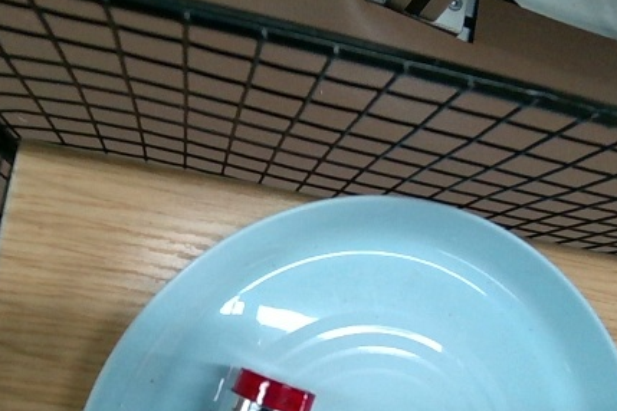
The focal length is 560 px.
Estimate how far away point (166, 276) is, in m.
0.180
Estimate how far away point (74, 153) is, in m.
0.177
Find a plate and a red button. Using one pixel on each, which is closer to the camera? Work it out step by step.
Plate: at (449, 354), depth: about 19.5 cm
Red button: at (266, 391), depth: about 15.4 cm
Comparison: 15.4 < 19.5
Closer: red button
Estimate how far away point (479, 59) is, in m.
0.389
